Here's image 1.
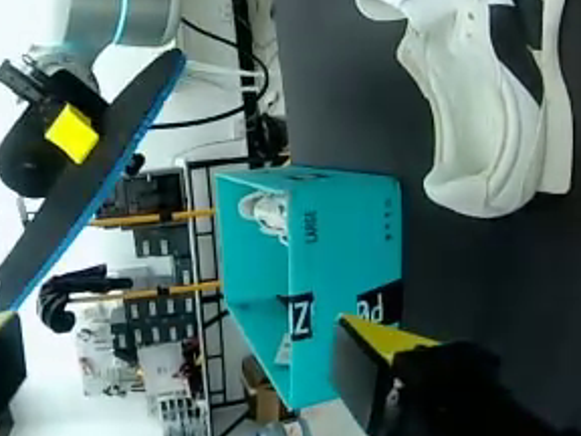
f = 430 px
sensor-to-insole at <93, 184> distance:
195 millimetres
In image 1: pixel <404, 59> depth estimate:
295 millimetres
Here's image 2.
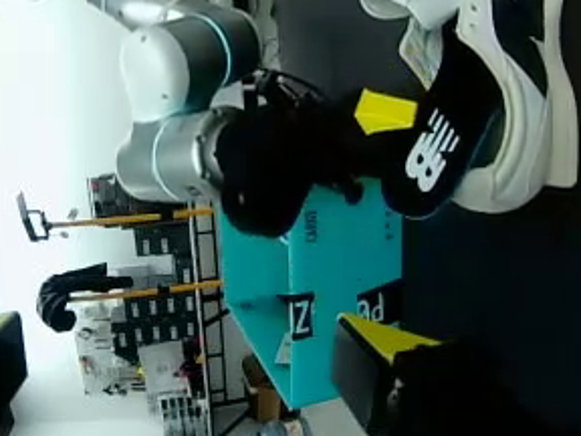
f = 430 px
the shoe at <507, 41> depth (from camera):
255 millimetres
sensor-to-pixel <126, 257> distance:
3156 millimetres
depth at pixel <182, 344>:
3088 millimetres
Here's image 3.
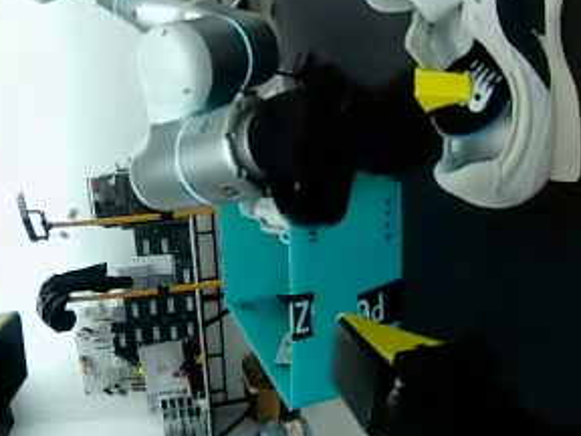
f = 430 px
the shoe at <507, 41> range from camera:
234 millimetres
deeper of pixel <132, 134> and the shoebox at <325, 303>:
pixel <132, 134>
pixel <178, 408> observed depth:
3235 millimetres
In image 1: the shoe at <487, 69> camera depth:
246 millimetres
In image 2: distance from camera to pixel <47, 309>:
2318 millimetres
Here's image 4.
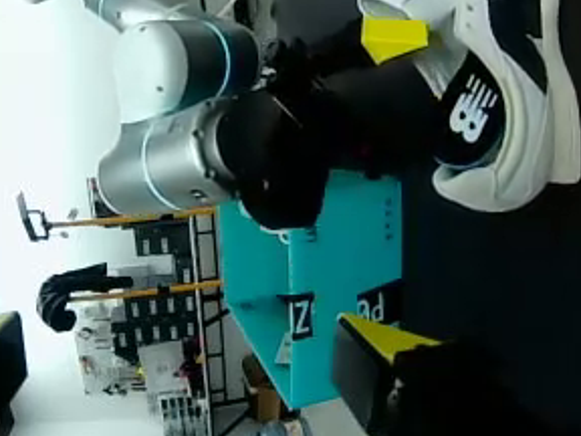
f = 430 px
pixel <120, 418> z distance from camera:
3392 millimetres
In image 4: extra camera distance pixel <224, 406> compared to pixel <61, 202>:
733 millimetres
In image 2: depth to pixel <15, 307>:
2960 millimetres
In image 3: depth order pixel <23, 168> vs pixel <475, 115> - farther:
pixel <23, 168>
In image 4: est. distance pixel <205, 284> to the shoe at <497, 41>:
2674 millimetres
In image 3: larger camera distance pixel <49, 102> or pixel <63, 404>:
pixel <63, 404>
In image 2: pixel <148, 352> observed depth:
3014 millimetres
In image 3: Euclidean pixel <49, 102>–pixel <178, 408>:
2709 millimetres
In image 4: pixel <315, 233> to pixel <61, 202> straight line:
3001 millimetres
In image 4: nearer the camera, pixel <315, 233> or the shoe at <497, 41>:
the shoe at <497, 41>
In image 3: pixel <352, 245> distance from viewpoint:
507 millimetres
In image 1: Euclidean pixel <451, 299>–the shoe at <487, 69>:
282 millimetres
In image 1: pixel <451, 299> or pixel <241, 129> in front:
pixel <451, 299>
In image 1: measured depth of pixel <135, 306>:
2795 millimetres
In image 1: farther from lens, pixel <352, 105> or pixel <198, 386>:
pixel <198, 386>
